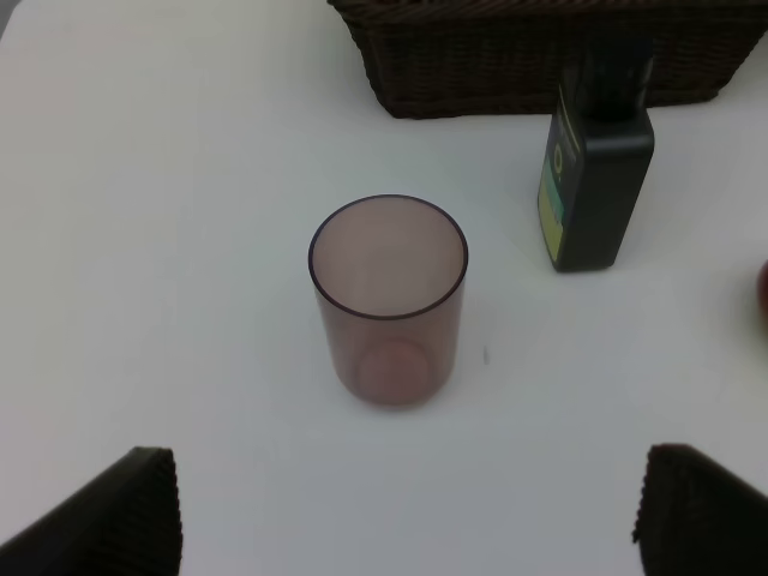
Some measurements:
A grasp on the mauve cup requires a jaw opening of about 6.4 cm.
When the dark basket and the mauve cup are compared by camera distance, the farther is the dark basket.
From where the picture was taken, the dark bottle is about 35.7 cm away.
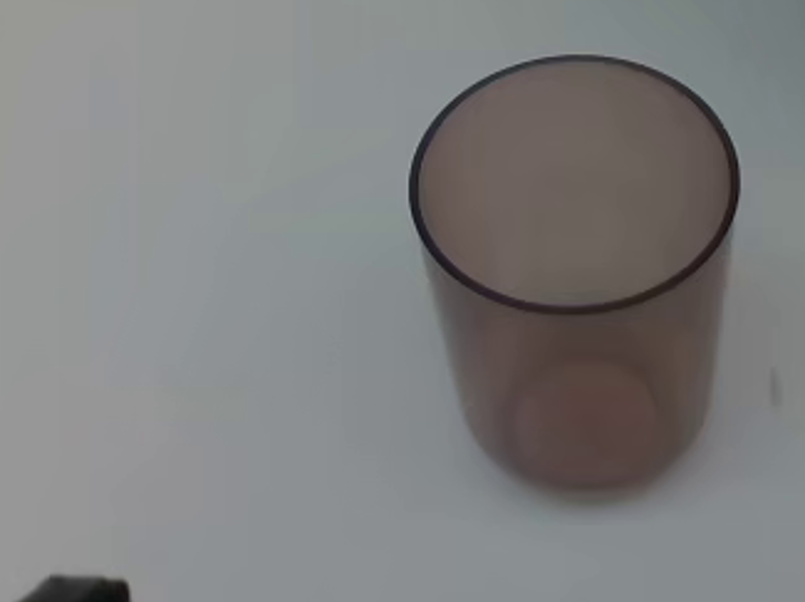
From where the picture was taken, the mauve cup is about 35.8 cm away.
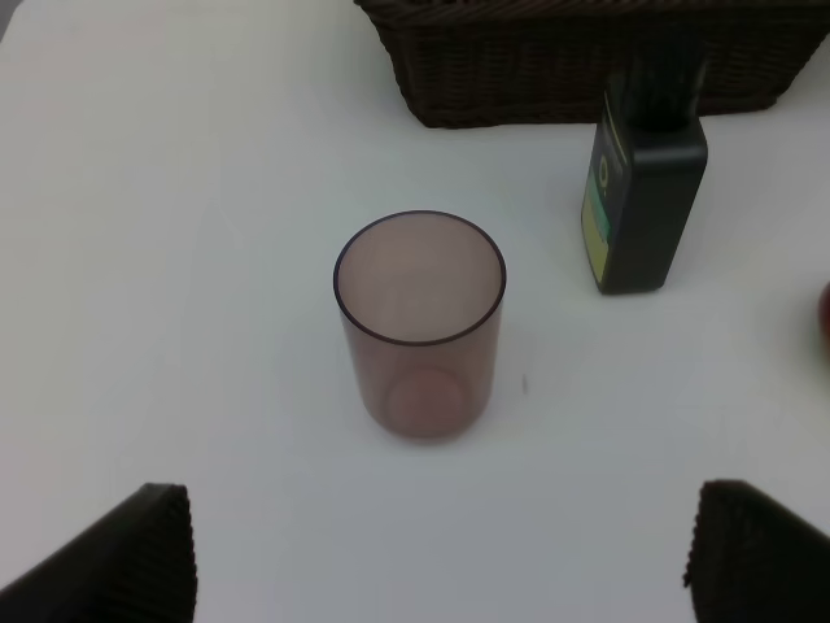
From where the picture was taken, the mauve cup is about 36.3 cm away.
